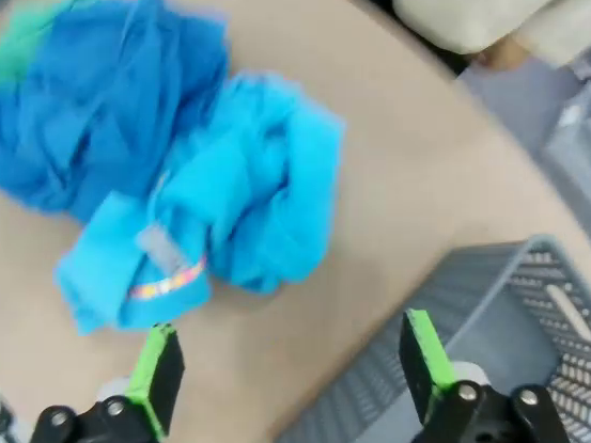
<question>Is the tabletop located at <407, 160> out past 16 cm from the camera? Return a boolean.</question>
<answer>true</answer>
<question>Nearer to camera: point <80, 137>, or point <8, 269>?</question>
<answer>point <80, 137></answer>
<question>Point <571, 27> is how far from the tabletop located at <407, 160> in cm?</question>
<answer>31.2 cm</answer>
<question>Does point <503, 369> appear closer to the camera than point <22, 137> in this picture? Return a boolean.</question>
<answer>false</answer>
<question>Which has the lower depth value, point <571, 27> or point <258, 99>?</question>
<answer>point <258, 99></answer>
